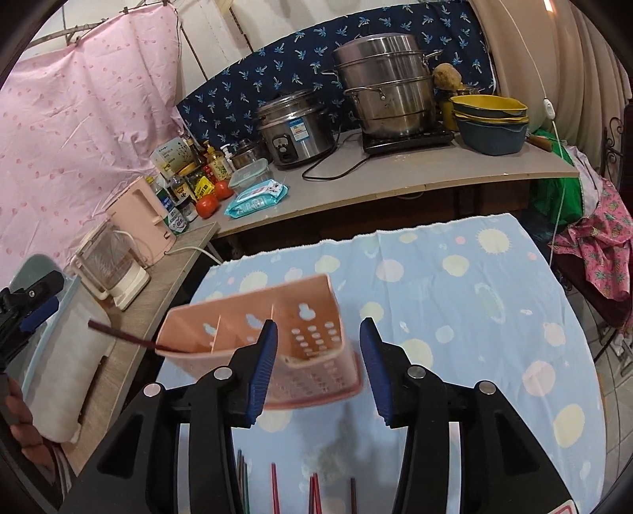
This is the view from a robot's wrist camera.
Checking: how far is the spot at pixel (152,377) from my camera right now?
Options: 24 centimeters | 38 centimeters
38 centimeters
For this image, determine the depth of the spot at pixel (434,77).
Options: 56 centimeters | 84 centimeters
56 centimeters
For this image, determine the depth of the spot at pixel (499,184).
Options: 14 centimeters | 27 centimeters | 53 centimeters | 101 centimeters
53 centimeters
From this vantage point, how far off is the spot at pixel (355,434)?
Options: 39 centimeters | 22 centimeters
22 centimeters
